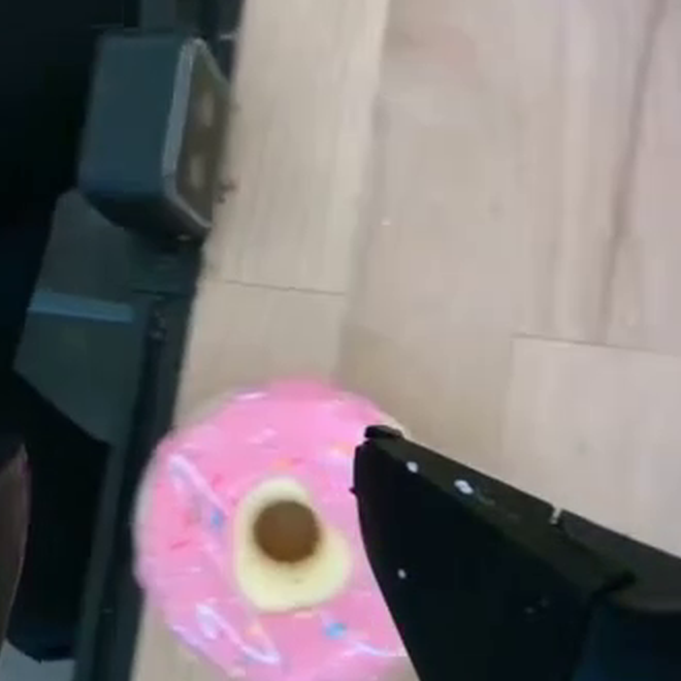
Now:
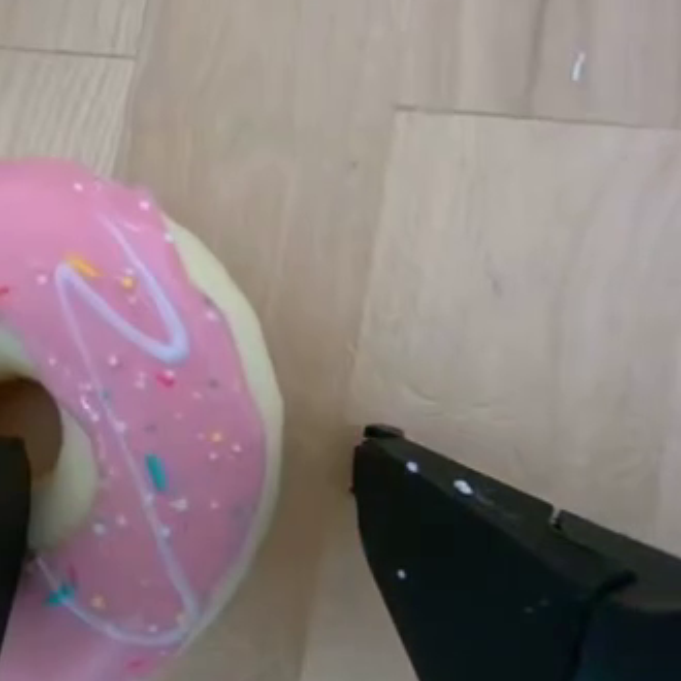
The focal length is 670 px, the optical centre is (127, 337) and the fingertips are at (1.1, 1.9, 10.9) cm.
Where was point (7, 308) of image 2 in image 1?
[299, 470]
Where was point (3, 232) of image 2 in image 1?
[299, 423]
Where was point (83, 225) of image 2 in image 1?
[346, 421]
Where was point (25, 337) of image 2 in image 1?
[308, 486]
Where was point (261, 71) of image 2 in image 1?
[430, 306]
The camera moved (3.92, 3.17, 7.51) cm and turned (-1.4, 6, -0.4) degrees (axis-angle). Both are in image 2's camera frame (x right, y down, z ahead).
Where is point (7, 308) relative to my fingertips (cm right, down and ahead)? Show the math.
In image 1: (299, 470)
Lens distortion: small
Corrected for the turn = (299, 470) rotated by (1.4, -6, 0.4) degrees = (224, 451)
Shift in x = 224 − 7 = 217 px
Pixels from centre = 224 − 127 = 97 px
Depth = (focal length × move right − pixels from centre × move ahead) ÷ shift = (670 × 3.92 − 97 × 7.51) ÷ 217 = (2626.4 − 728.47) ÷ 217 = 1897.93 ÷ 217 = 8.7 cm
Right of the camera = (x − centre x) × depth ÷ focal length = (7 − 127) × 8.7 ÷ 670 = -1.6 cm
Down from the camera = (y − centre y) × depth ÷ focal length = (308 − 337) × 8.7 ÷ 670 = -0.4 cm
From the fingertips = (right, down, depth) − fingertips = (-1.6, -0.4, 8.7) − (1.1, 1.9, 10.9) = (-2.7, -2.3, -2.2) cm
Between the fingers? no
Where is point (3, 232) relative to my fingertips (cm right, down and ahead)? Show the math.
In image 1: (299, 423)
Lens distortion: small
Corrected for the turn = (299, 423) rotated by (1.4, -6, 0.4) degrees = (225, 406)
Shift in x = 225 − 3 = 222 px
Pixels from centre = 225 − 127 = 98 px
Depth = (focal length × move right − pixels from centre × move ahead) ÷ shift = (670 × 3.92 − 98 × 7.51) ÷ 222 = (2626.4 − 735.98) ÷ 222 = 1890.42 ÷ 222 = 8.5 cm
Right of the camera = (x − centre x) × depth ÷ focal length = (3 − 127) × 8.5 ÷ 670 = -1.6 cm
Down from the camera = (y − centre y) × depth ÷ focal length = (232 − 337) × 8.5 ÷ 670 = -1.3 cm
From the fingertips = (right, down, depth) − fingertips = (-1.6, -1.3, 8.5) − (1.1, 1.9, 10.9) = (-2.7, -3.2, -2.4) cm
Between the fingers? no
